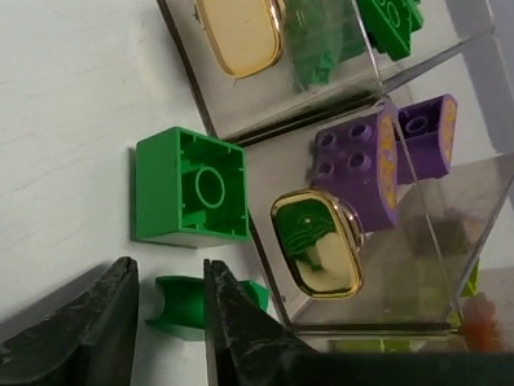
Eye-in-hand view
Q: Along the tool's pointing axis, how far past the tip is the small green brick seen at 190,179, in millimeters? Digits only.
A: 22
